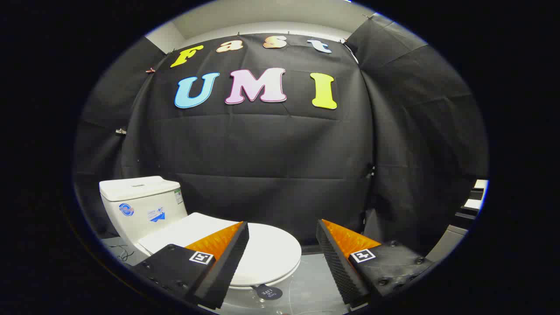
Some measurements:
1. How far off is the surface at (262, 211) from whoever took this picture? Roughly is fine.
708 mm.
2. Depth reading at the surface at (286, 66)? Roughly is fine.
730 mm.
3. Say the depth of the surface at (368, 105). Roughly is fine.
766 mm.
